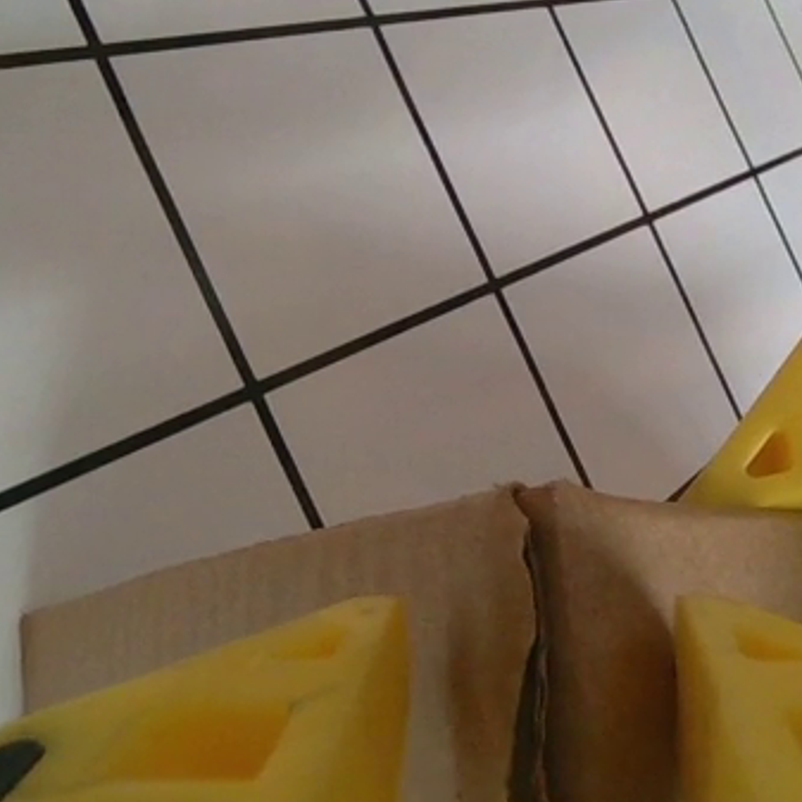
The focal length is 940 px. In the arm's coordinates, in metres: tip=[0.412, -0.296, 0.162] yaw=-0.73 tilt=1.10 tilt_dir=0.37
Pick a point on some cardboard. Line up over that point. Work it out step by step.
Cardboard: at (539, 589)
Spot straight below the gripper: (535, 645)
Offset right in the image ≈ -0.003 m
Offset up in the image ≈ 0.004 m
Image right, in the arm's axes = (cos(yaw), sin(yaw)) = (cos(-0.73), sin(-0.73)) = (0.745, -0.667)
Image up, in the arm's axes = (-sin(yaw), cos(yaw)) = (0.667, 0.745)
Move = offset right × image right + offset up × image up = -0.003 × (0.745, -0.667) + 0.004 × (0.667, 0.745) = (0.000, 0.005) m
Goal = tip + move = (0.412, -0.296) + (0.000, 0.005) = (0.412, -0.291) m
Distance to move = √(0.000² + 0.005²) = 0.005 m
Lined up before moving (within 0.02 m)? 0.005 < 0.02, so yes
